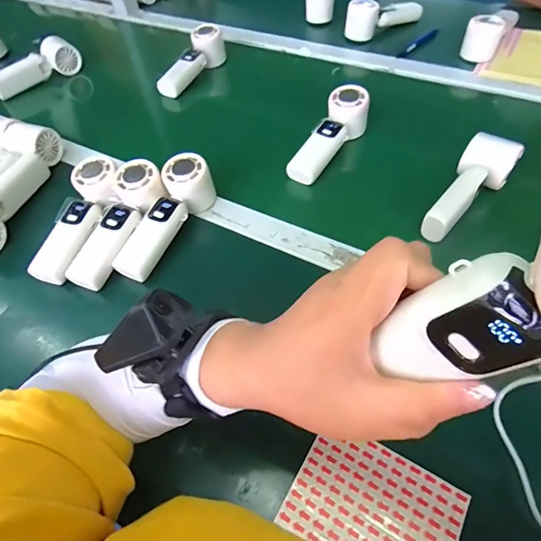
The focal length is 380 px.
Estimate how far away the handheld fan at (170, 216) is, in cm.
47.1
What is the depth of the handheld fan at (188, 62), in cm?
69.9
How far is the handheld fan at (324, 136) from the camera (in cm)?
53.2
